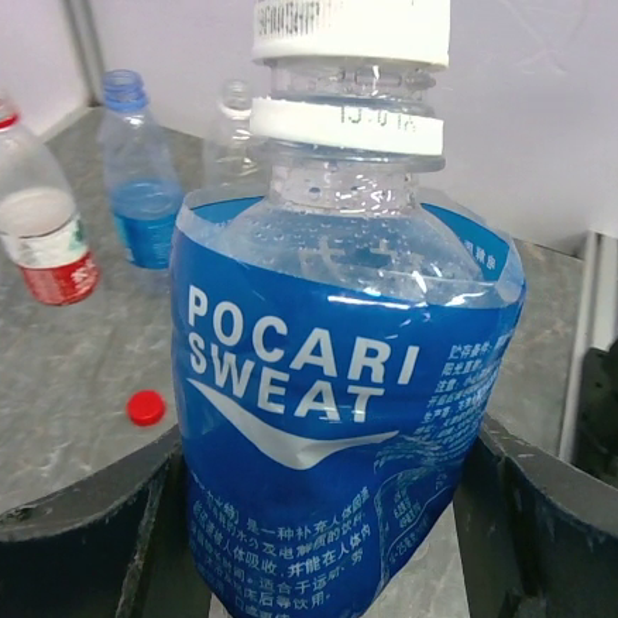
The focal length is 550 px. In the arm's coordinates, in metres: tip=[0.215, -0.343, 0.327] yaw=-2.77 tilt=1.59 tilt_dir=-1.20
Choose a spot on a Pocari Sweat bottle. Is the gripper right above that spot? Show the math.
Pocari Sweat bottle: pixel (340, 423)
Going straight down, the gripper lands at: (342, 409)
Gap right in the picture: about -0.003 m
Gap up in the picture: about -0.041 m
Picture right, in the arm's axes = (cos(yaw), sin(yaw)) = (cos(-2.77), sin(-2.77)) = (-0.932, -0.363)
Picture up, in the arm's axes = (-sin(yaw), cos(yaw)) = (0.363, -0.932)
Move = gap right * picture right + gap up * picture up = -0.003 * (-0.932, -0.363) + (-0.041) * (0.363, -0.932) = (-0.012, 0.039) m
Target = tip + move = (0.215, -0.343) + (-0.012, 0.039) = (0.203, -0.304) m
Distance to move = sqrt((-0.012)^2 + 0.039^2) = 0.041 m
Lined up (within 0.02 m)? 0.041 >= 0.02, so no
